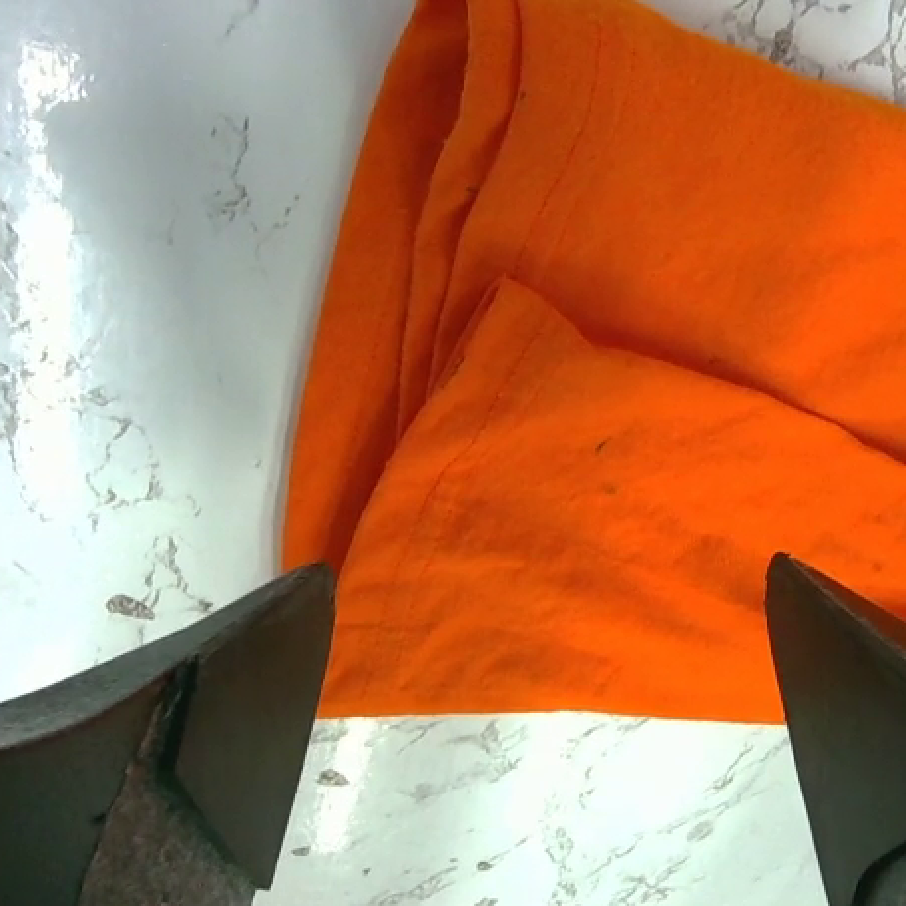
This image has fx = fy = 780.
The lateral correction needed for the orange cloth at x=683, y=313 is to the right.
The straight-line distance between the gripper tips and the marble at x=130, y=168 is 4.1 inches.
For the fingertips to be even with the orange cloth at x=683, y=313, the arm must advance 2.6 inches.
